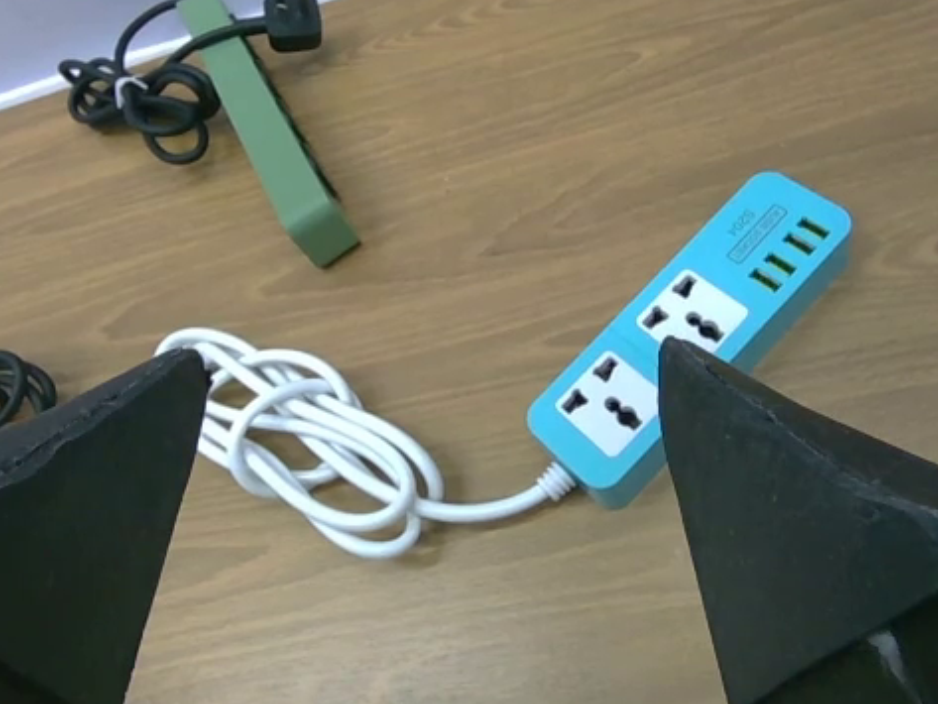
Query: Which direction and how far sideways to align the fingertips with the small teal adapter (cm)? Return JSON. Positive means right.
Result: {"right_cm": 11.8}
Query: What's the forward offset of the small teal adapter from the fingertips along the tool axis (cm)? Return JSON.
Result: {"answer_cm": 11.5}
